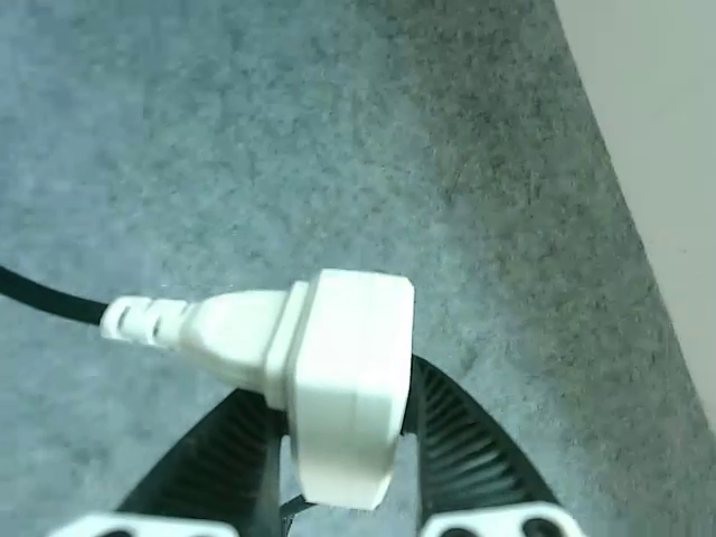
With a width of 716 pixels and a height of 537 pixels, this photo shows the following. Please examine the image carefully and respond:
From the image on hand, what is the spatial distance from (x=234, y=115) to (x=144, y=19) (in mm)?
45

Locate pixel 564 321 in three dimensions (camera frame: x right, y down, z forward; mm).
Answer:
(114, 31, 299)

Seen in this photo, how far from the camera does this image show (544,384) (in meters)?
0.299

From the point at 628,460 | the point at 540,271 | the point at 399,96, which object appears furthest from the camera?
the point at 628,460

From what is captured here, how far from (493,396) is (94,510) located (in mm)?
198

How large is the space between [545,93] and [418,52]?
0.257 ft

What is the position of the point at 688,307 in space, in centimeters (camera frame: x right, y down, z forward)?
(19.2, 2.3, 30.7)

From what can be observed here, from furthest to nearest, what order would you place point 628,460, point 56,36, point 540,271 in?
point 628,460
point 540,271
point 56,36

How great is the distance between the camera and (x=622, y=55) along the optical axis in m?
0.247

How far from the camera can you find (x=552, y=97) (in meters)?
0.271

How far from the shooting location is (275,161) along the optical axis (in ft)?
0.699

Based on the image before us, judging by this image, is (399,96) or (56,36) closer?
(56,36)

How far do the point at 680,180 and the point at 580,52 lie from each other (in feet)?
0.280

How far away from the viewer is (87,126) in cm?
18.2

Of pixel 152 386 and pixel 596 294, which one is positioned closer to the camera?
pixel 152 386

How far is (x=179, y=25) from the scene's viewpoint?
19.0 centimetres

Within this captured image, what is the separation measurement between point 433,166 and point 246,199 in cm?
9.2

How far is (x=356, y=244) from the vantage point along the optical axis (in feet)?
0.769

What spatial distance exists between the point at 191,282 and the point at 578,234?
8.43 inches

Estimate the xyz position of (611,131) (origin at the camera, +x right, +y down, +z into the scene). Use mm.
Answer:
(133, -76, 281)

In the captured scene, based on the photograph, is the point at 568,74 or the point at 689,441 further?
the point at 689,441

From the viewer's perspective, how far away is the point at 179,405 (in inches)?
8.23

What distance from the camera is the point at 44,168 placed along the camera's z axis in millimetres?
178
